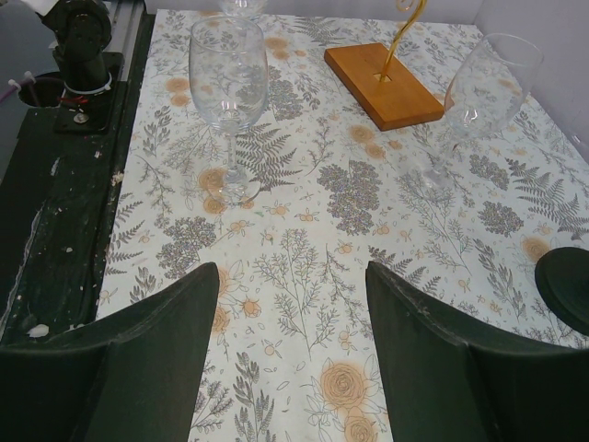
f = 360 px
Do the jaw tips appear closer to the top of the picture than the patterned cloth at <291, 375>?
yes
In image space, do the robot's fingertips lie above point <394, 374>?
yes
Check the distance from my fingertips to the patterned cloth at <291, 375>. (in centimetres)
22.9
